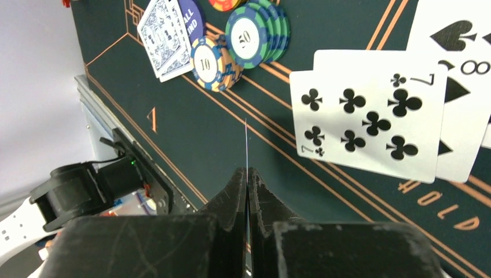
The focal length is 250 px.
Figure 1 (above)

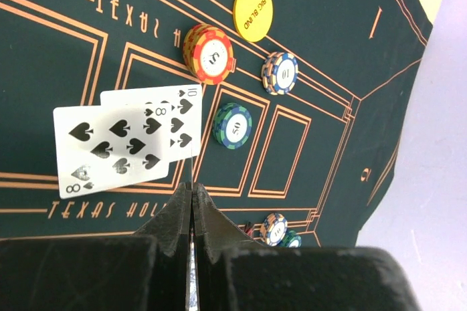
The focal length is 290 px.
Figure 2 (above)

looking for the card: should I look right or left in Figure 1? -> Right
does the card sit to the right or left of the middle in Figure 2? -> Left
